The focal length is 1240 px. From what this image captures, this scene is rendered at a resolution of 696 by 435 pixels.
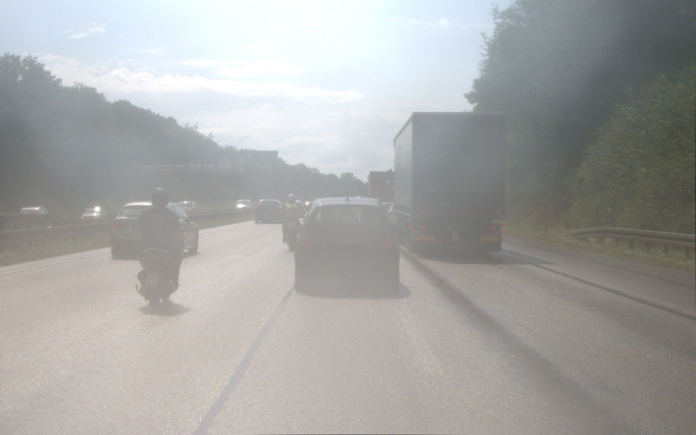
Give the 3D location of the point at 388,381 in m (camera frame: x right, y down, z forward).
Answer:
(0.36, 1.41, 10.43)

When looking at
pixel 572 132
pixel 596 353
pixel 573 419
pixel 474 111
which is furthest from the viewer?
pixel 572 132

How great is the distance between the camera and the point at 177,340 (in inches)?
536

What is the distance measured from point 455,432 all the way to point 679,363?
4263mm

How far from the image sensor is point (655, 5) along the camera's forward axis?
66.5 m

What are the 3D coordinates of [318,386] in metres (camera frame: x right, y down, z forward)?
(-0.22, 1.40, 10.10)

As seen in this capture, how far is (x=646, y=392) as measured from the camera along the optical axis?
10.1 meters

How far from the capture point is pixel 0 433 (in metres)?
8.09

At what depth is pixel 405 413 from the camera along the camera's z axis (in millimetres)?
8992

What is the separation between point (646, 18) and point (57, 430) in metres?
62.7

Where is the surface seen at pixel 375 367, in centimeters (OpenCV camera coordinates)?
(28, 140, 1137)

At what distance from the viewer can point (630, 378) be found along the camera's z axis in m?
11.0

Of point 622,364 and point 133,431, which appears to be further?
point 622,364

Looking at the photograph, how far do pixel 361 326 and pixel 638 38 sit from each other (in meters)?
56.0

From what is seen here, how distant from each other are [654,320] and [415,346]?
14.4 feet

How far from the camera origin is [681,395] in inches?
393

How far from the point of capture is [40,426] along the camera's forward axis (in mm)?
8242

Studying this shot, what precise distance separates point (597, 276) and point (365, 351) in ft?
45.7

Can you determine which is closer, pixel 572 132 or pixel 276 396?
pixel 276 396

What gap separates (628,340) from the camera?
44.5 ft

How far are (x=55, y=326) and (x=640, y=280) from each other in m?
13.2

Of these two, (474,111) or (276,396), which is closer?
(276,396)

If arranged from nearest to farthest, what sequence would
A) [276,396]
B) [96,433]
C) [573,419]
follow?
[96,433] → [573,419] → [276,396]
